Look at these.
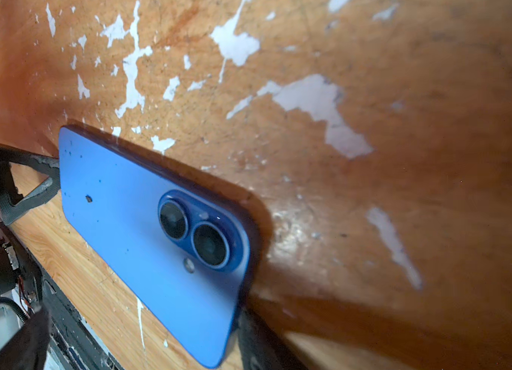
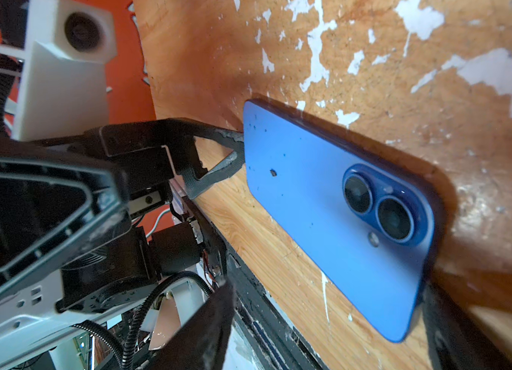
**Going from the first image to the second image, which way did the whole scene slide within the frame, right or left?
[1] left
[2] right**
[2] right

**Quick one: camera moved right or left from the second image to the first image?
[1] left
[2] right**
[2] right

